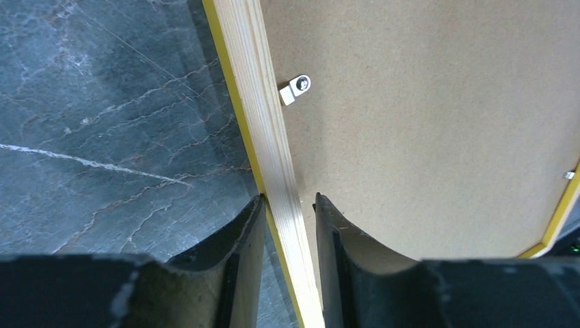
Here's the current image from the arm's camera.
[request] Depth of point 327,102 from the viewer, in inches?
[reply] 5.8 in
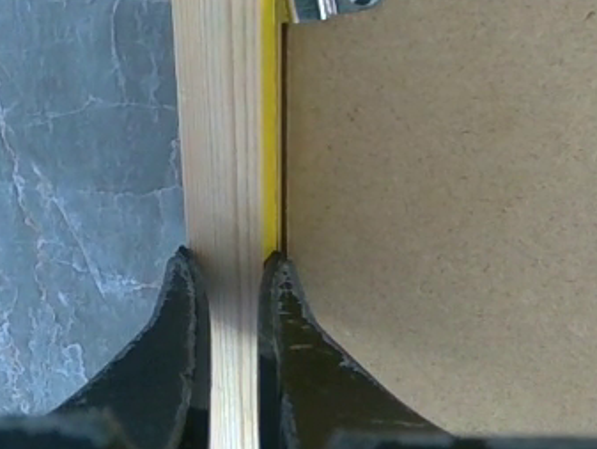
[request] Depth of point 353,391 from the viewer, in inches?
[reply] 3.4 in
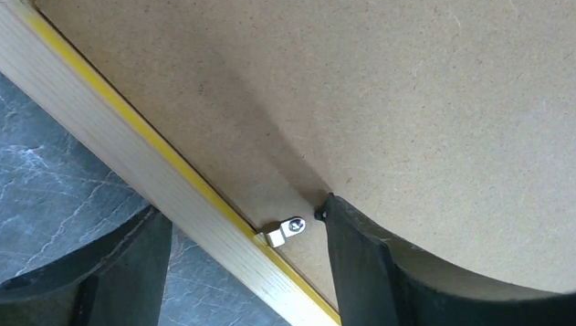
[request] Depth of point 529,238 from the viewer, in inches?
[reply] 8.2 in
